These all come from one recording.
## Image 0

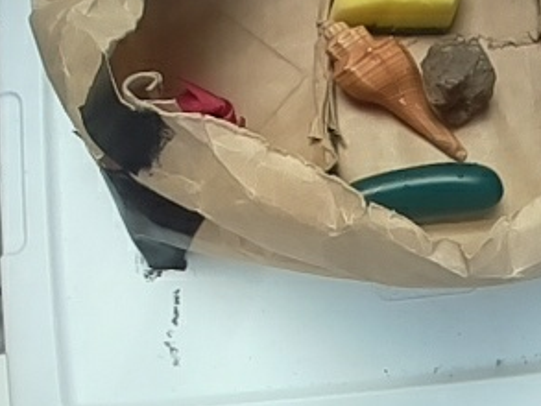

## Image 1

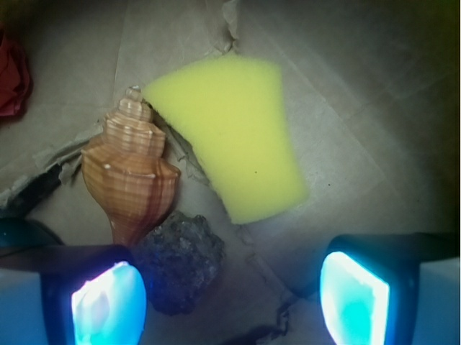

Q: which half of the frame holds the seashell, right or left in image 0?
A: right
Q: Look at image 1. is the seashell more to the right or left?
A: left
